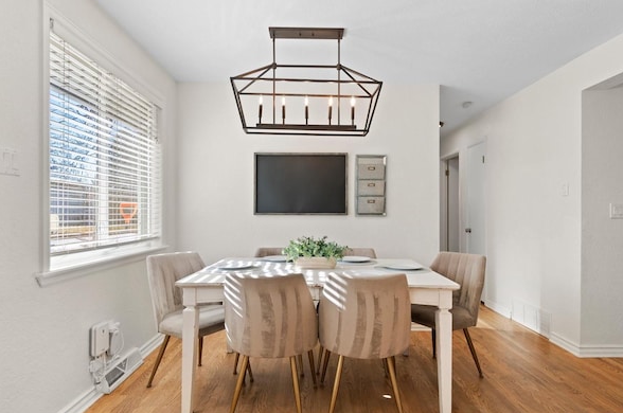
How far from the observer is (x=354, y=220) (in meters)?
3.80

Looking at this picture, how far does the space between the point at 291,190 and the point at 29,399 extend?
8.25 ft

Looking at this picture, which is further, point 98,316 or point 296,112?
point 296,112

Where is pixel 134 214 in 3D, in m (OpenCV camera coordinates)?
(-1.41, 0.06, 3.04)

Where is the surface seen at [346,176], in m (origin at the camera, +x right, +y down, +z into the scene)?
(0.36, -0.30, 3.79)

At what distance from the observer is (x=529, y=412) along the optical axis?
2105 millimetres

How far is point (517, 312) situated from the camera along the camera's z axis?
3878mm

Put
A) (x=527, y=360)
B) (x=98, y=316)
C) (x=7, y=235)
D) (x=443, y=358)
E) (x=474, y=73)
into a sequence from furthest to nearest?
1. (x=474, y=73)
2. (x=527, y=360)
3. (x=98, y=316)
4. (x=443, y=358)
5. (x=7, y=235)

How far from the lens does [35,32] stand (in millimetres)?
1860

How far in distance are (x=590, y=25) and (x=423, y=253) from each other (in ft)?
7.35

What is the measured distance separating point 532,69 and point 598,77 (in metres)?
0.56

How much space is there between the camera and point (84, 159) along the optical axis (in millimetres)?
2326

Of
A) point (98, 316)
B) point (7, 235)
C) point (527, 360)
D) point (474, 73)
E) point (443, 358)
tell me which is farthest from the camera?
point (474, 73)

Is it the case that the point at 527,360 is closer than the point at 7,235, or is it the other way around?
the point at 7,235

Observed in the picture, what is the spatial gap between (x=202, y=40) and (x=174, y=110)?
106 centimetres

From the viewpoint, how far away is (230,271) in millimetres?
2382

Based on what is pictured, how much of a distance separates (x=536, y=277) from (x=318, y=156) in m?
2.43

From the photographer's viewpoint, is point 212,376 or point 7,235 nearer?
point 7,235

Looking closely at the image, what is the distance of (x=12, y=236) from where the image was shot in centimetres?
172

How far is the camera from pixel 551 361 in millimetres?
2845

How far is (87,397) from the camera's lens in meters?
2.21

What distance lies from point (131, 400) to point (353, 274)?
1.51 m

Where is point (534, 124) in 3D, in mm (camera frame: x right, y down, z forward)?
(2195, -807, 3681)
